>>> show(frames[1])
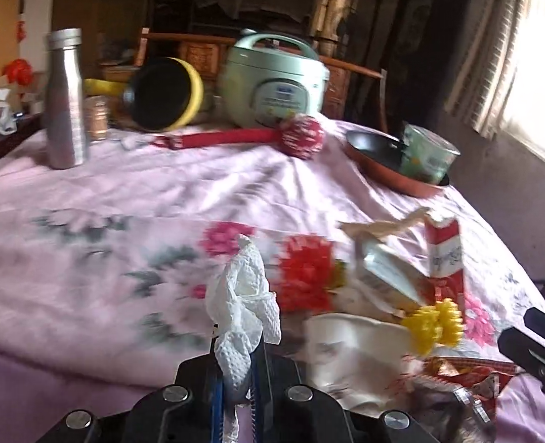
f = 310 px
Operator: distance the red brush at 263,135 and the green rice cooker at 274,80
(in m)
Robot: 0.111
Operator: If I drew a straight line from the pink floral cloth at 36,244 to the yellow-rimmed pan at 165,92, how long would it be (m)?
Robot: 0.391
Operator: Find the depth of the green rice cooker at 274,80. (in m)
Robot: 0.533
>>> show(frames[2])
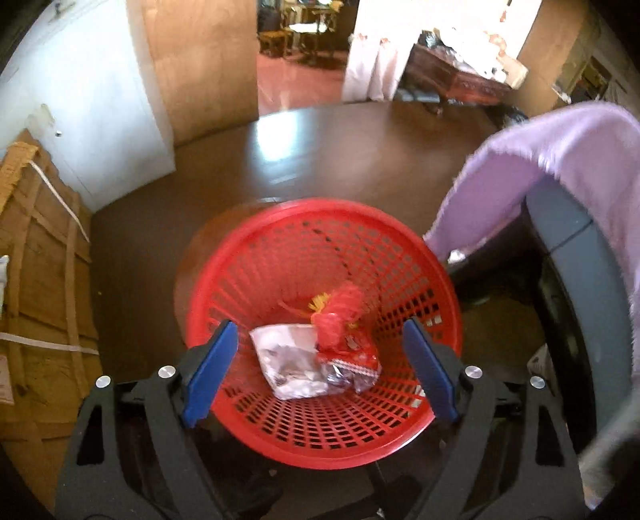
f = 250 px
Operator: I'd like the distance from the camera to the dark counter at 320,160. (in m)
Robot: 1.058
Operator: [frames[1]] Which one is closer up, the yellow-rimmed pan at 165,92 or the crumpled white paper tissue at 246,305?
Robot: crumpled white paper tissue
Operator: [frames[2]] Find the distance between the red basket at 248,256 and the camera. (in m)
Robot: 0.202
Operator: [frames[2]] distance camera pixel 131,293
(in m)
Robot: 0.675
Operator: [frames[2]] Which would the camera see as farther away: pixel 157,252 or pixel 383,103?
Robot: pixel 383,103
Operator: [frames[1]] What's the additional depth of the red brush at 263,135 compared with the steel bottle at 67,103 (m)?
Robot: 0.191
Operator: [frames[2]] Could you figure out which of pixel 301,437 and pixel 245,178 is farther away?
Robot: pixel 245,178
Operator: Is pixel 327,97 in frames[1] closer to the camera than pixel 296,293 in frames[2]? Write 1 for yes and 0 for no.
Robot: 0
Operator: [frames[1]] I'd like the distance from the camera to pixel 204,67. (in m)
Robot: 1.164
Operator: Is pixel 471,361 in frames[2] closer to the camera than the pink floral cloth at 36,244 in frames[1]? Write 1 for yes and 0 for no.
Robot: 0
